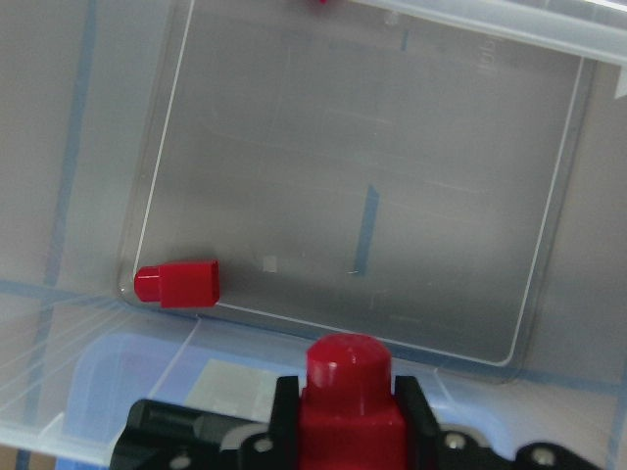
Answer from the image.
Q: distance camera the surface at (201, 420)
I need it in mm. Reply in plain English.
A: The surface at (201, 420) lies at roughly 200 mm from the camera.
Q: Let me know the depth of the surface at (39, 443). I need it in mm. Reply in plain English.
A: The surface at (39, 443) appears at a camera distance of 193 mm.
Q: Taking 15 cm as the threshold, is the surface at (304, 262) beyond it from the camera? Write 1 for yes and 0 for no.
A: 1
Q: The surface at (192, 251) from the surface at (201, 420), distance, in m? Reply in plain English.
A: The distance separating the surface at (192, 251) and the surface at (201, 420) is roughly 0.178 m.
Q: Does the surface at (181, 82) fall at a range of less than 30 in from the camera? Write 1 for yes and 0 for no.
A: 1
